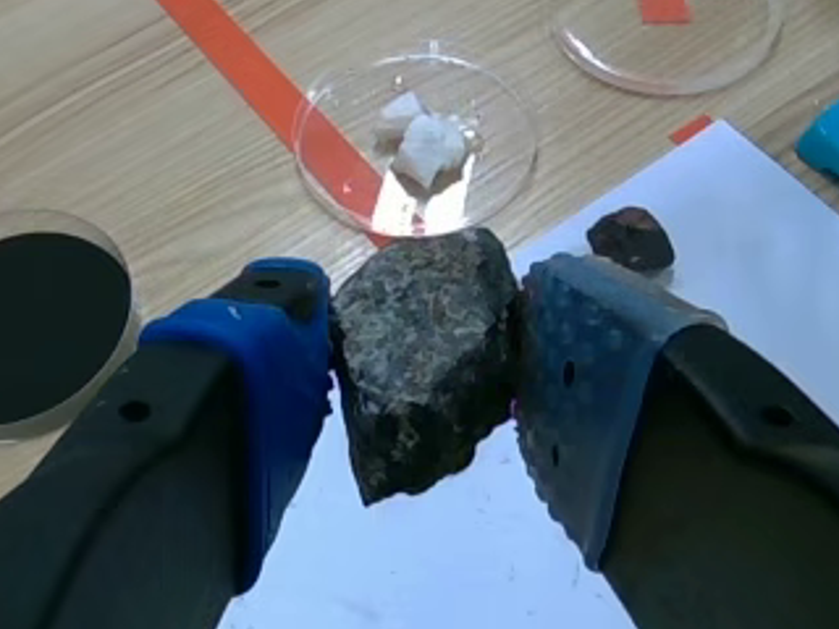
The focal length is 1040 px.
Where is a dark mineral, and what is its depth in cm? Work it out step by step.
Location: (423, 318)
Edge pixels: (340, 378), (516, 350)
Size in pixels = √((516 - 340)² + (378 - 350)²) = 178 px
True size ≈ 2.5 cm
Depth = focal length · true size / size in pixels = 1040 · 2.5 / 178 = 14.6 cm
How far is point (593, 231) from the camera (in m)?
0.35
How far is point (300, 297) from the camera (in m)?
0.14
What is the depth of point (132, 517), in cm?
9.2
